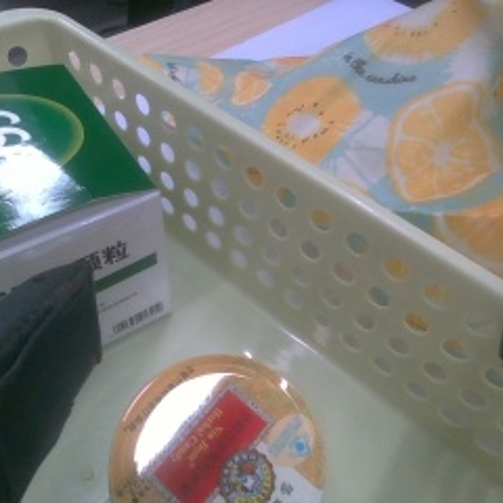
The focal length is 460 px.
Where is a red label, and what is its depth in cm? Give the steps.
Location: (227, 430)
Edges: (186, 429), (225, 462)
Span in the image = √((225 - 186)² + (462 - 429)²) = 51 px
True span ≈ 1.6 cm
Distance = focal length · true span / span in the image = 460 · 1.6 / 51 = 14.4 cm
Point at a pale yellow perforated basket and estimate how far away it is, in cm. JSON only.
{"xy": [319, 288], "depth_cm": 17.7}
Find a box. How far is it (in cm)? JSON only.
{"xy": [7, 191], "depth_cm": 13.5}
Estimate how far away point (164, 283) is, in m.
0.183
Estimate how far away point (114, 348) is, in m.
0.189
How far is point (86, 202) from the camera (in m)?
0.136
